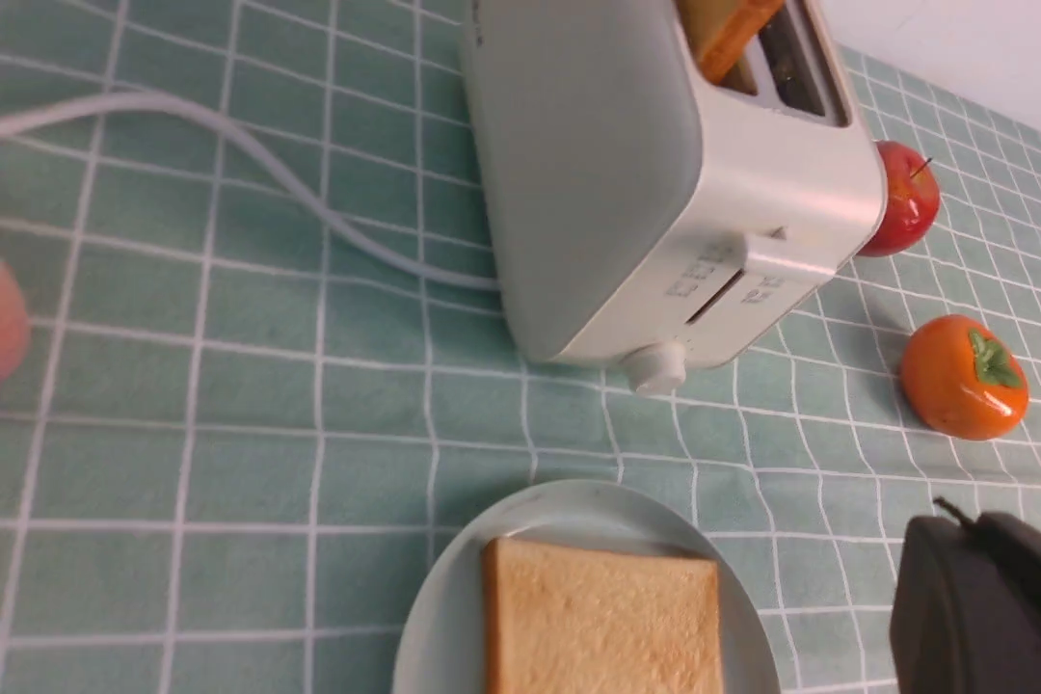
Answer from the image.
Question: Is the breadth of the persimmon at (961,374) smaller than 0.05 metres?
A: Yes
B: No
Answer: B

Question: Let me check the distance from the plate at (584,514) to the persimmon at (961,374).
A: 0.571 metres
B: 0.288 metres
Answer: B

